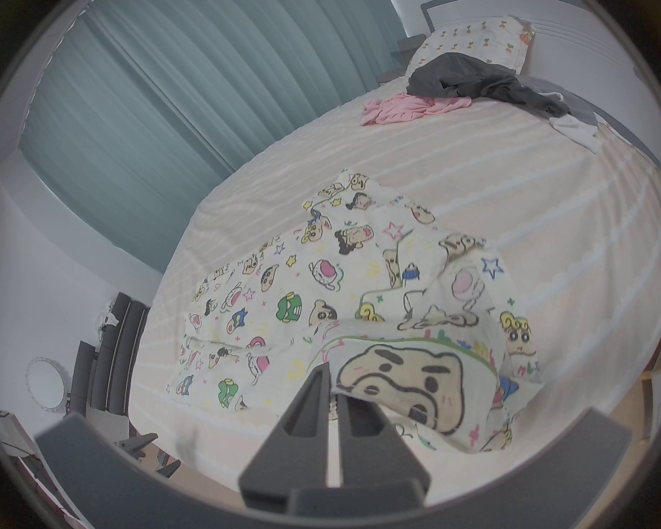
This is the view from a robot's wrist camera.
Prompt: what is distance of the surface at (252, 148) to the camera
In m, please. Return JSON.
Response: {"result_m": 1.197}

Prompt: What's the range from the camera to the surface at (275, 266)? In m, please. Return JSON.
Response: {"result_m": 0.329}

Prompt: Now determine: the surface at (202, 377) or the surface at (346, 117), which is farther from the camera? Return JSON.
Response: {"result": "surface at (346, 117)"}

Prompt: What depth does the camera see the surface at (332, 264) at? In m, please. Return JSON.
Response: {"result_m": 0.267}

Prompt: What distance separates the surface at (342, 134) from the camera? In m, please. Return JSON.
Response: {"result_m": 0.559}

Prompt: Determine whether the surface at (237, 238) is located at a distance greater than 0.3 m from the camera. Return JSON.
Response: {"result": true}

